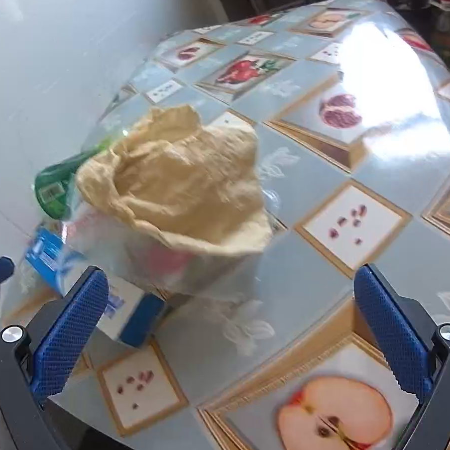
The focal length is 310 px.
**Question:** What's the actual width across the tan paper?
**Answer:** 0.118 m

**Question:** In this picture, how far from the camera is the tan paper?
**Answer:** 0.199 m

